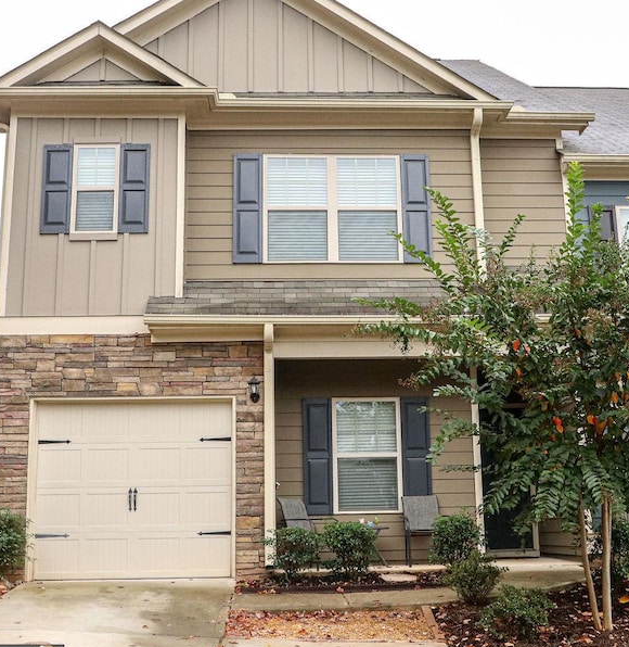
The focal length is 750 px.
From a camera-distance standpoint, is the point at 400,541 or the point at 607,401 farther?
the point at 400,541

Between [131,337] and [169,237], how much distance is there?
1216 mm

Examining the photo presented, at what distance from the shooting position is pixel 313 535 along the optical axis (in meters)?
7.67

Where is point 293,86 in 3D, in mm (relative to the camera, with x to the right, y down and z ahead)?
(-270, -3015, 9478)

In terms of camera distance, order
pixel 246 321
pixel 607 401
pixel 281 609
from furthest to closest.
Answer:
1. pixel 246 321
2. pixel 281 609
3. pixel 607 401

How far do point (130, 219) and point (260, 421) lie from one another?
2.73m

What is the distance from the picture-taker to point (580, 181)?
5663mm

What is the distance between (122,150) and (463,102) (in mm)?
4124

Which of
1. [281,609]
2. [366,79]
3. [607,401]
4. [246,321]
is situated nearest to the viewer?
[607,401]

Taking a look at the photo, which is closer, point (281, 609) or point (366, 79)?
point (281, 609)

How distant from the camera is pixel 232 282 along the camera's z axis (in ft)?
29.0

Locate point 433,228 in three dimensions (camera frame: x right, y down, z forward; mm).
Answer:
(1441, -1152, 9063)

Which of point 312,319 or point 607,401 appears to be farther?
point 312,319

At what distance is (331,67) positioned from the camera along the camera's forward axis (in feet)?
31.4

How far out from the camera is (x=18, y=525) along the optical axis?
7.75m

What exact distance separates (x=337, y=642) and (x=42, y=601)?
2903 mm

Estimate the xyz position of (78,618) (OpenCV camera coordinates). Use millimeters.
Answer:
(-2004, 2501, 6313)

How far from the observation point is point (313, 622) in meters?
6.44

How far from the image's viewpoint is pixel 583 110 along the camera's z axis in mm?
11725

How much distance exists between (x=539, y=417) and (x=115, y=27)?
23.6 feet

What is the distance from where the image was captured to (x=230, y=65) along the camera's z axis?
9.52 metres

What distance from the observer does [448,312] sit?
5872mm

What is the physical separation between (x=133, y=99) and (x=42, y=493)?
14.9ft
